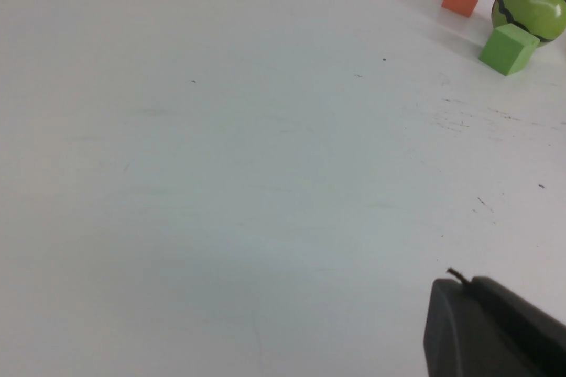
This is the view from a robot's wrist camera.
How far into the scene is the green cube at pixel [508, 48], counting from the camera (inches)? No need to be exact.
18 inches.
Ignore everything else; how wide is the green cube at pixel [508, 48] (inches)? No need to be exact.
2 inches.
